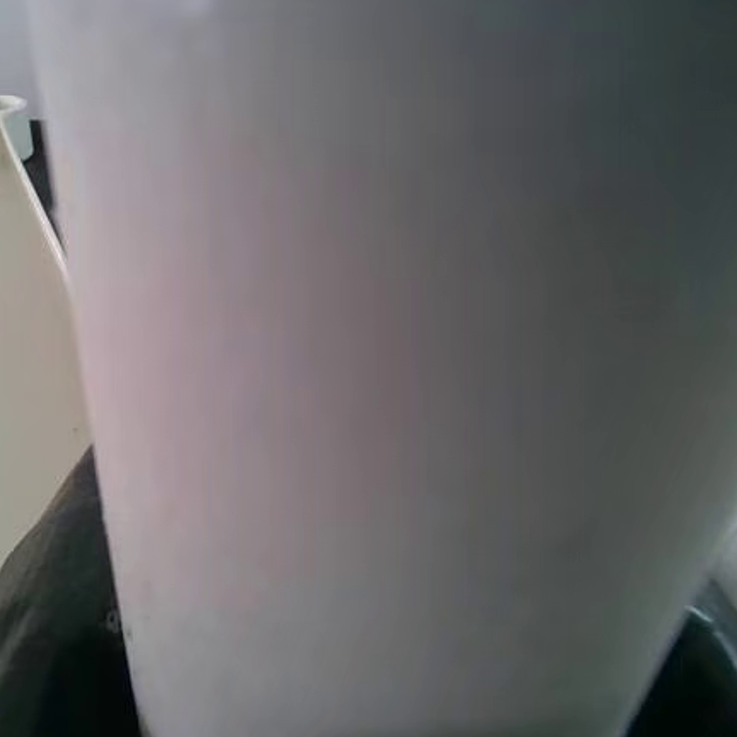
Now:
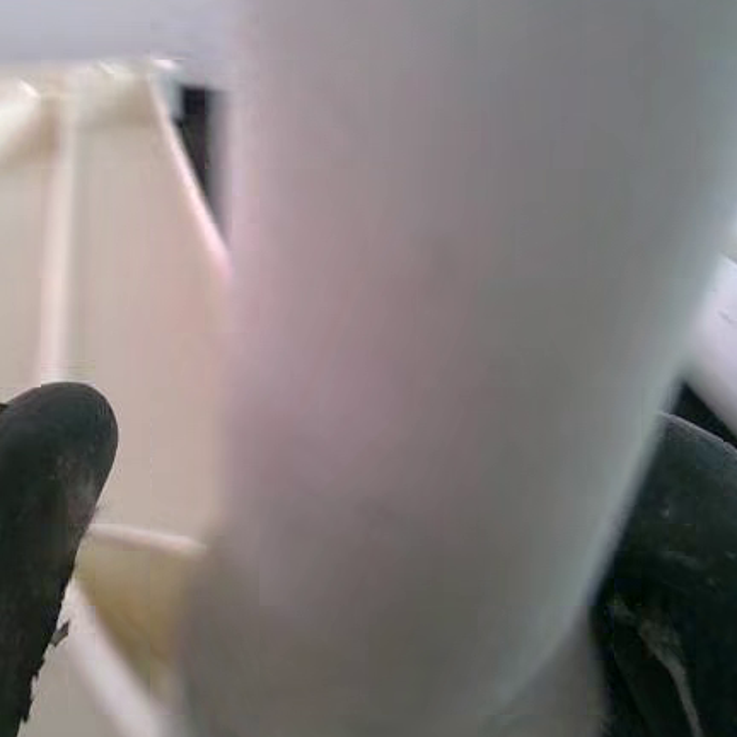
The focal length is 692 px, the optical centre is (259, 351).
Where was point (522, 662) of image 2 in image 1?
out of view
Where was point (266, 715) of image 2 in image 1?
out of view
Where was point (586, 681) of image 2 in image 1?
out of view
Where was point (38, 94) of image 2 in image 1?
out of view
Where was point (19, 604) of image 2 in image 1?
on the gripper
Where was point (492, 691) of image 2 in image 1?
out of view
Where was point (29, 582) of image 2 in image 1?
on the gripper
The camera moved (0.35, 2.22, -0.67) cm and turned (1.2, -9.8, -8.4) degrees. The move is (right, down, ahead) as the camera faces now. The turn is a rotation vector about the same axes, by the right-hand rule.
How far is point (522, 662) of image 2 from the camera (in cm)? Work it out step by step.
In image 1: out of view, so can't triangulate
Depth ≈ 6.4 cm
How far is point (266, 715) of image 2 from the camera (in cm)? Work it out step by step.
In image 1: out of view, so can't triangulate
Depth ≈ 6.7 cm
